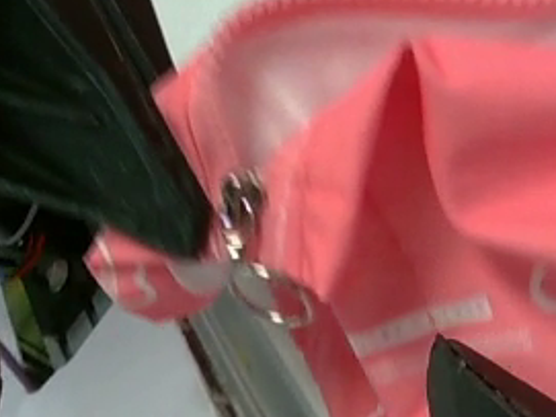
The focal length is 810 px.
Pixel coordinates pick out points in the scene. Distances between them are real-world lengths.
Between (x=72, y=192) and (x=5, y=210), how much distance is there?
0.31m

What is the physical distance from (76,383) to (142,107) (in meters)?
0.30

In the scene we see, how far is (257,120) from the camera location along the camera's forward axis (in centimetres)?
17.2

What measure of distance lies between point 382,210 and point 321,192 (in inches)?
0.74

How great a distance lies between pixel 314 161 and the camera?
16.3 cm

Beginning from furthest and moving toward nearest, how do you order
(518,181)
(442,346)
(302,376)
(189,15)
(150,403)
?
1. (189,15)
2. (150,403)
3. (302,376)
4. (518,181)
5. (442,346)

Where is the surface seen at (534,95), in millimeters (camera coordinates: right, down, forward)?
(49, -21, 156)

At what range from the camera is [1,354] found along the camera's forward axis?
49.4 centimetres

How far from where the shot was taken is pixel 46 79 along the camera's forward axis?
186mm

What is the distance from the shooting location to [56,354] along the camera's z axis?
0.47 meters

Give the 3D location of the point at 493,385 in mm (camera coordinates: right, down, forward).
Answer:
(31, 26, 116)

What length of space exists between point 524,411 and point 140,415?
0.32m

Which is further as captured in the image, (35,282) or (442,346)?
(35,282)

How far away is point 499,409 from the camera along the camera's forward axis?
0.356 ft

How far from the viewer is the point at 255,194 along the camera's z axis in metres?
0.17

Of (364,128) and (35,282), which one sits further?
(35,282)

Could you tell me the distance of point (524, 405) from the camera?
10.7cm

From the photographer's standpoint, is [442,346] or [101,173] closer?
[442,346]

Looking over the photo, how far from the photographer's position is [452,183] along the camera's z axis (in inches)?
6.52

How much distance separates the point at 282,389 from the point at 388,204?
0.18 meters

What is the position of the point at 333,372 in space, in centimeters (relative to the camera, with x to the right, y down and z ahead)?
(2.1, 6.3, 30.7)

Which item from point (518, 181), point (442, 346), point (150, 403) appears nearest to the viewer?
point (442, 346)

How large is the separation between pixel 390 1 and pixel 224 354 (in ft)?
0.76
